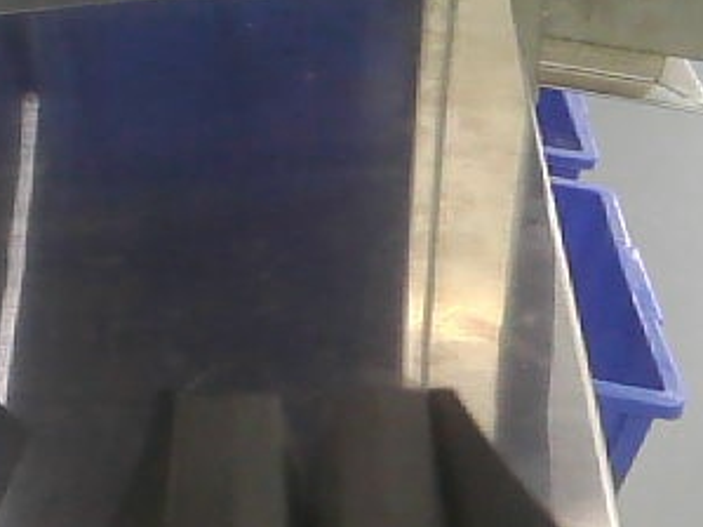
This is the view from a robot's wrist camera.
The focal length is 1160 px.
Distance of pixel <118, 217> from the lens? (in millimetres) Close to 410 mm.
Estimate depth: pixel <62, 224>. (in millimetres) Approximately 404 mm.
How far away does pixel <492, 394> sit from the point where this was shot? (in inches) It's 13.2 in away.
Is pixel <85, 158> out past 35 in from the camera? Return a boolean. false
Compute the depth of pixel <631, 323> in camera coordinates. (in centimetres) It's 112.2 cm away.
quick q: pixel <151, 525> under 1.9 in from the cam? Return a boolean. false
